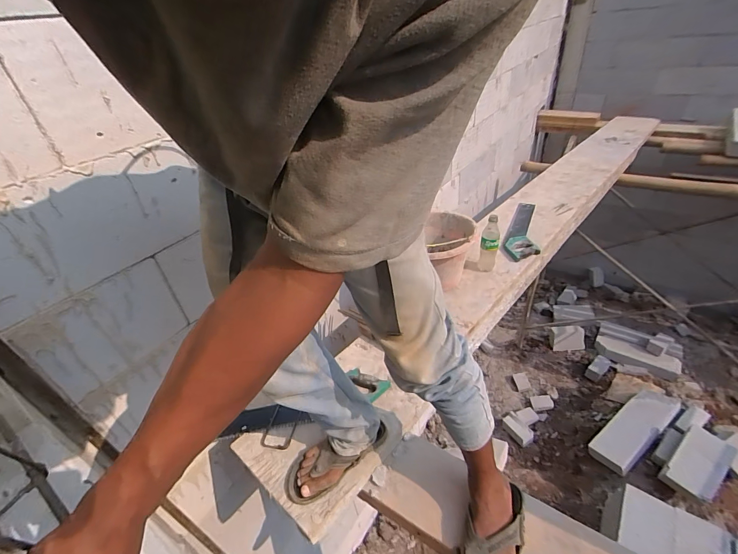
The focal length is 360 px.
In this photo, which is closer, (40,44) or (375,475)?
(40,44)

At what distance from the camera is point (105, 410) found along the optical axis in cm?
74.7

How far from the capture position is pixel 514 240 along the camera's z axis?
1431 millimetres

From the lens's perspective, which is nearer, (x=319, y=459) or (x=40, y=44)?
(x=40, y=44)

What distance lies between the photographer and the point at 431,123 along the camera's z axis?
22.1cm

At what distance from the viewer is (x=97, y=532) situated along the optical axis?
0.247m

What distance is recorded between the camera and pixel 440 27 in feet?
0.541

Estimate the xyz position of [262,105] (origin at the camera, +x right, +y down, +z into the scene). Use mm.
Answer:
(-54, -88, 182)

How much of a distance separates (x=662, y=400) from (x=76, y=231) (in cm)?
277.8

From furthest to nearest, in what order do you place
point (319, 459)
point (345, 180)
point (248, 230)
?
1. point (319, 459)
2. point (248, 230)
3. point (345, 180)

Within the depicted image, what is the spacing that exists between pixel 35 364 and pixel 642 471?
2579 millimetres

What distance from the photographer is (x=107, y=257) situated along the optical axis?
68.1cm

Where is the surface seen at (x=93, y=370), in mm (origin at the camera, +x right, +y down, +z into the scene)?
(-546, 185, 709)

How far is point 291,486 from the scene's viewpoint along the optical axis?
0.774 m

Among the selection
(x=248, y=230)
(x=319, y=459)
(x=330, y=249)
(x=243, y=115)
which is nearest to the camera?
(x=243, y=115)

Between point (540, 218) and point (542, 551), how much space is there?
4.136 feet

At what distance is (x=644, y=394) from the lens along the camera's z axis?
2262mm

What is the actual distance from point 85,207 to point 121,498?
0.574 metres

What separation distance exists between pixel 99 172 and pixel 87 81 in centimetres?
14.5

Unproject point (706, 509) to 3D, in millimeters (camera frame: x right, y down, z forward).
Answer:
(1564, 1076, 1659)

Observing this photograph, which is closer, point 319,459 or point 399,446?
point 319,459

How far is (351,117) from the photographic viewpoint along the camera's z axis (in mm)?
194

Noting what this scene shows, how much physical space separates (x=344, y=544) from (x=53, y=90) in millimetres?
2279
